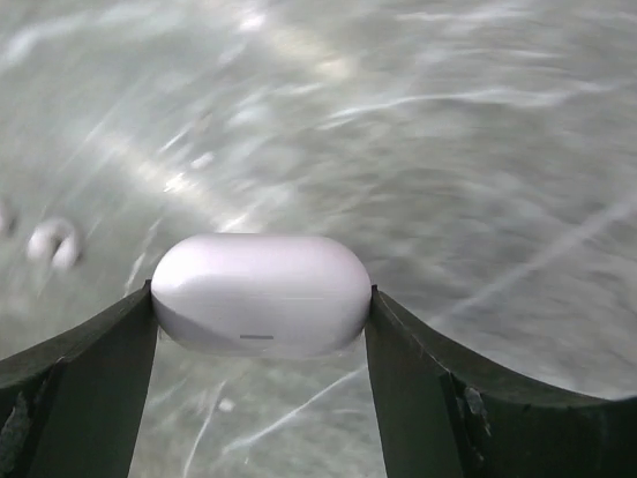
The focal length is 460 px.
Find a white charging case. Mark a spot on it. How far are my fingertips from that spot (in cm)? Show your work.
Where the fingertips would meet: pixel (259, 301), depth: about 14.9 cm
White charging case: pixel (233, 293), depth: about 13.6 cm
Forward = object depth - fingertip depth = 13.6 - 14.9 = -1.3 cm
Right of the fingertips: about -0.7 cm
Down from the fingertips: about -0.4 cm
Distance = sqrt(forward^2 + right^2 + down^2) = sqrt((-1.3)^2 + (-0.7)^2 + (-0.4)^2) = 1.5 cm
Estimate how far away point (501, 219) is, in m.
0.212
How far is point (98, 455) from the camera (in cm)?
9.8
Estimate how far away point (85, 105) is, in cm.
24.7
